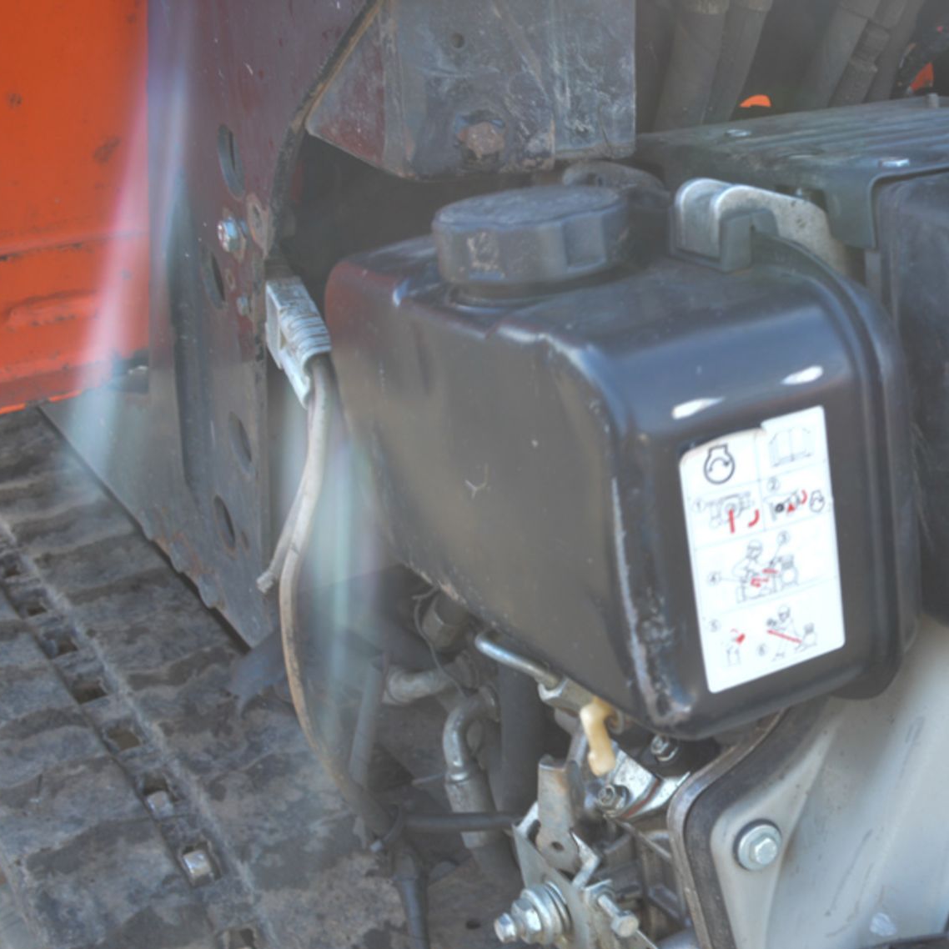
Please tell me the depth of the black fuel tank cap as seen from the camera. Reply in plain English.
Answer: Estimated at 81.9 centimetres.
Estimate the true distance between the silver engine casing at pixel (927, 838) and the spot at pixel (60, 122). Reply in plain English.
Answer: Estimated: 50.2 centimetres.
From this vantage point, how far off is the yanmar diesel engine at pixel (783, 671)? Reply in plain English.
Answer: Depth: 83.3 centimetres.
